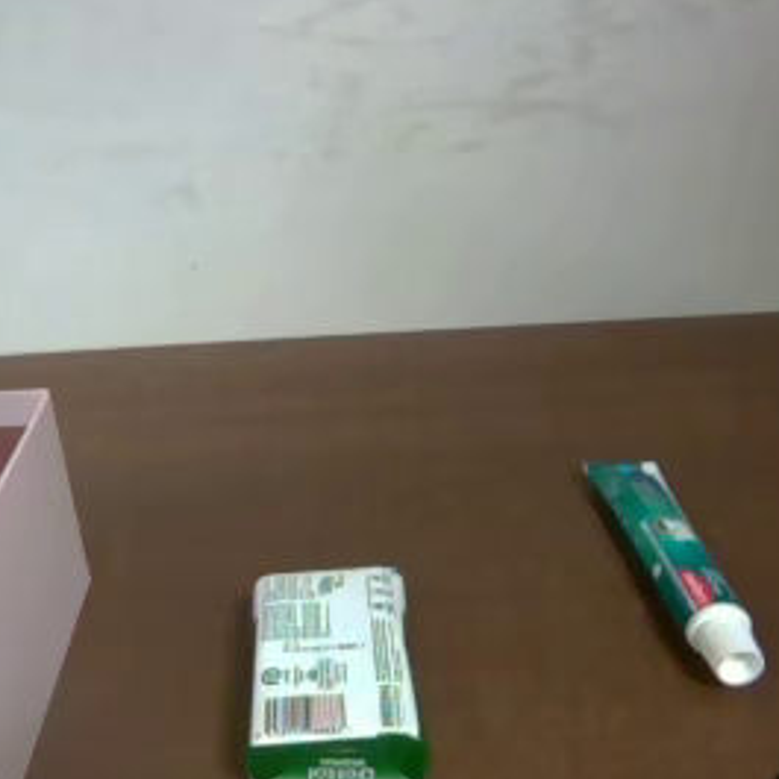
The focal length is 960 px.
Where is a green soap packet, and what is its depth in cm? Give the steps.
Position in the image: (333, 739)
Endpoints: (254, 679), (410, 679)
Size in pixels = 410 - 254 = 156 px
True size ≈ 5.1 cm
Depth = focal length * true size / size in pixels = 960 * 5.1 / 156 = 31.4 cm
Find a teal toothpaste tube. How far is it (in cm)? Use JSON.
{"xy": [701, 601], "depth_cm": 34.0}
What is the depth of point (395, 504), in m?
0.445
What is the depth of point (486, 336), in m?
0.600
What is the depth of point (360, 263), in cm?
59.5
